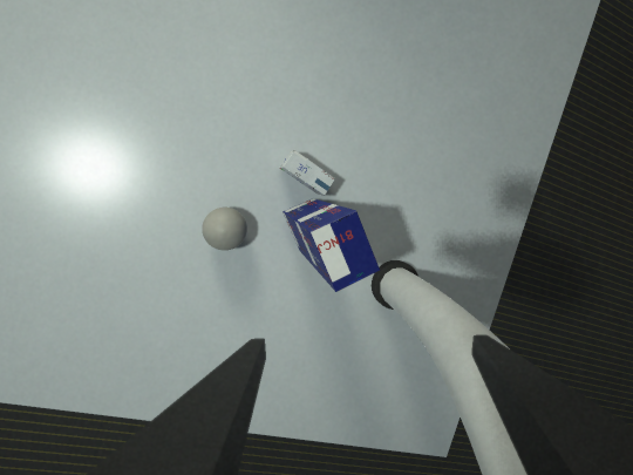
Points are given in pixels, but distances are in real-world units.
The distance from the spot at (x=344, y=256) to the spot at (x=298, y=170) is 22 cm.
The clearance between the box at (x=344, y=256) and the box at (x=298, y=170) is 1 cm.
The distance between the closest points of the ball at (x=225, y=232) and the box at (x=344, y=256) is 6 cm.
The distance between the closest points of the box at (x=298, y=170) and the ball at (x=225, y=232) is 10 cm.
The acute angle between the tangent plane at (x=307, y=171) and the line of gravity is 90°.
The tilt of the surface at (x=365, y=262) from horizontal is 0°.
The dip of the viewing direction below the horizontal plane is 76°.
